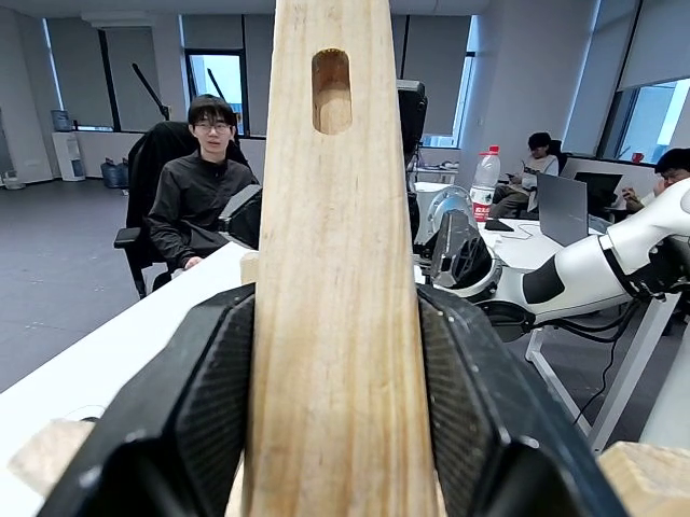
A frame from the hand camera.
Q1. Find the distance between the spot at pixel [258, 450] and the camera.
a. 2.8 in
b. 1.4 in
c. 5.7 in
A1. a

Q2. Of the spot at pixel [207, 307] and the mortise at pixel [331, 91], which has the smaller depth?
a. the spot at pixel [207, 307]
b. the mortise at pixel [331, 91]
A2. a

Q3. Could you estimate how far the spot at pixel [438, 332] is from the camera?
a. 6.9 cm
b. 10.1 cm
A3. a

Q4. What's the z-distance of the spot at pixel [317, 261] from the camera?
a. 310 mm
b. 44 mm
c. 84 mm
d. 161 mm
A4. c

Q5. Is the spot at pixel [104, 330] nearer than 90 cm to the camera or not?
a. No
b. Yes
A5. b

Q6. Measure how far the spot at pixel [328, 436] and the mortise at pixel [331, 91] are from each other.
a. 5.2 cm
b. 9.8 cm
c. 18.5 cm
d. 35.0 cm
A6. b

